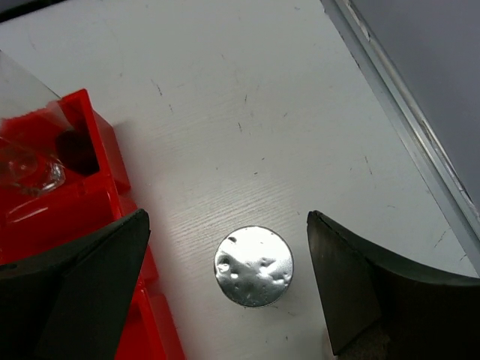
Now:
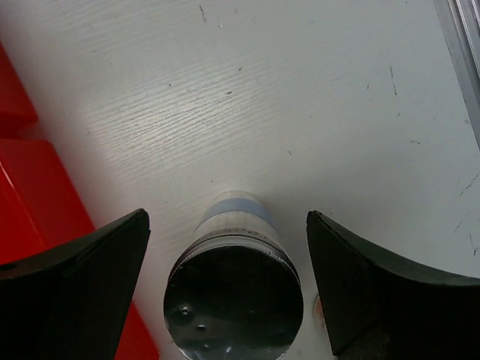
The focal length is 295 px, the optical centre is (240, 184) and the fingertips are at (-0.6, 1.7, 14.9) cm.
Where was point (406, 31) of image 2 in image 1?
[374, 135]
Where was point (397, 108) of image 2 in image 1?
[374, 183]
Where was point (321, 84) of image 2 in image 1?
[317, 167]
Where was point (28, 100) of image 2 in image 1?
[127, 177]
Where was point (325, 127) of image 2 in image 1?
[323, 195]
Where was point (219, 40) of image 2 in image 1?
[250, 142]
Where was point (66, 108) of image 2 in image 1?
[148, 182]
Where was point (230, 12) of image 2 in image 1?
[257, 125]
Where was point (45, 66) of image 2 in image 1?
[140, 157]
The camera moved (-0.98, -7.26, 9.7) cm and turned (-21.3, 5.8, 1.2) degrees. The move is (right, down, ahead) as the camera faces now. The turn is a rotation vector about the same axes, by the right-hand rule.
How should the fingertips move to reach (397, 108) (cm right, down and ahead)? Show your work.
Same point in image 1: (374, 183)
Lens distortion: small
With the camera's turn undone = (374, 183) rotated by (21.3, -5.8, -1.2) degrees = (346, 68)
Shift in x = 346 - 397 = -51 px
Pixels from centre = 346 - 240 = 106 px
Depth = (focal length * move right - pixels from centre * move ahead) / shift = (295 * (-0.98) - 106 * 9.7) / (-51) = (-289.1 - 1028.2) / (-51) = -1317.3 / (-51) = 25.8 cm
Right of the camera ≈ 13.9 cm
Down from the camera ≈ -6.8 cm
From the fingertips = (right, down, depth) - fingertips = (13.9, -6.8, 25.8) - (-0.6, 1.7, 14.9) = (14.5, -8.5, 10.9) cm
Between the fingers? no
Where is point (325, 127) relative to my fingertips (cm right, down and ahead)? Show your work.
Same point in image 1: (323, 195)
Lens distortion: small
With the camera's turn undone = (323, 195) rotated by (21.3, -5.8, -1.2) degrees = (294, 81)
Shift in y = 81 - 127 = -46 px
Pixels from centre = 81 - 184 = -103 px
Depth = (focal length * move down - pixels from centre * move ahead) / shift = (295 * (-7.26) - (-103) * 9.7) / (-46) = (-2141.7 - (-999.1)) / (-46) = -1142.6 / (-46) = 24.8 cm
Right of the camera = (x - centre x) * depth / focal length = (325 - 240) * 24.8 / 295 = 7.1 cm
Down from the camera = (y - centre y) * depth / focal length = (127 - 184) * 24.8 / 295 = -4.8 cm
From the fingertips = (right, down, depth) - fingertips = (7.1, -4.8, 24.8) - (-0.6, 1.7, 14.9) = (7.7, -6.5, 9.9) cm
Between the fingers? no
